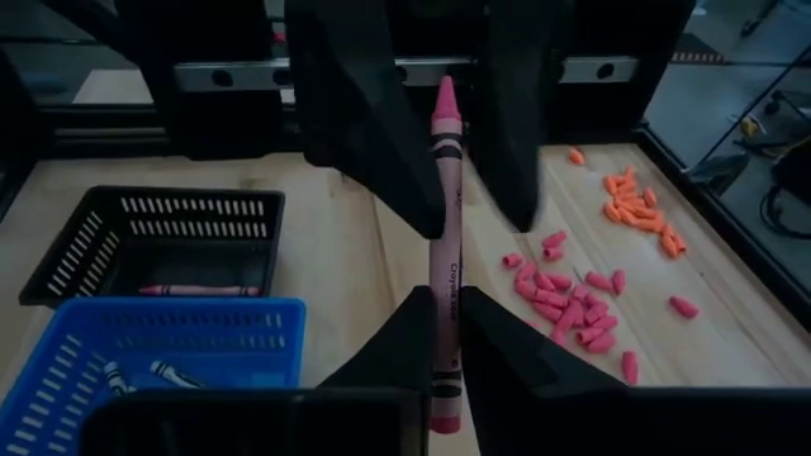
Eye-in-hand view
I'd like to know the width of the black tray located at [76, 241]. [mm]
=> 81 mm.
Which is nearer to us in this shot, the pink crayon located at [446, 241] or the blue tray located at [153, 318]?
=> The pink crayon.
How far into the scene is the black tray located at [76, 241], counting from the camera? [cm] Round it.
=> 31 cm.
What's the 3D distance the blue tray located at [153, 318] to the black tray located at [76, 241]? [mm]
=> 99 mm.
